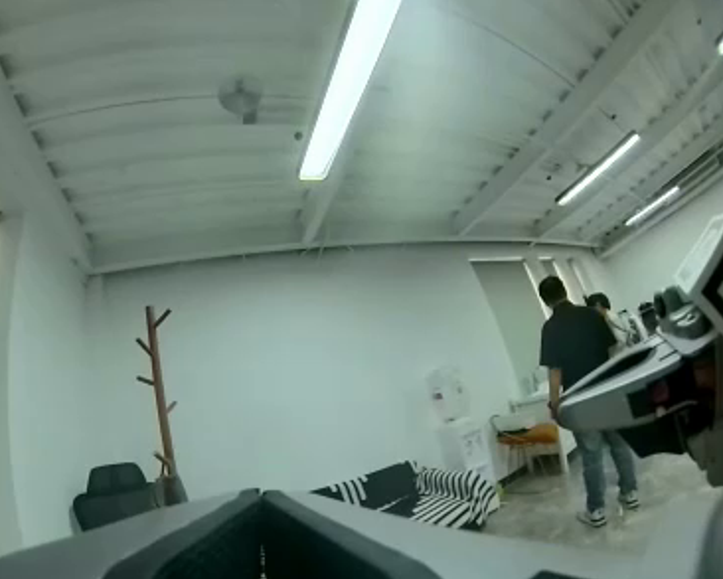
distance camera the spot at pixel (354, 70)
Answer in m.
1.43
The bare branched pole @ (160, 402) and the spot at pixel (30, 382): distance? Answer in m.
0.98
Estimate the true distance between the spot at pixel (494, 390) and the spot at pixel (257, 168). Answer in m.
3.46
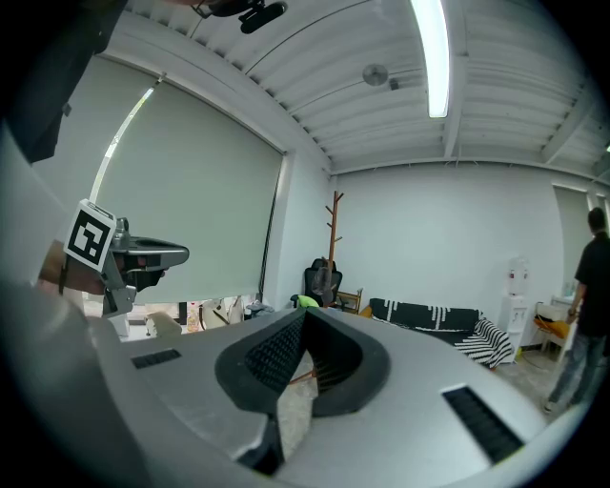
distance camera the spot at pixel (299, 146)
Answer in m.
2.07
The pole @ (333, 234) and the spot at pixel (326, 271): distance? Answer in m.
0.30
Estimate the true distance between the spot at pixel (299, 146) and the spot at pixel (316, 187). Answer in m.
0.76
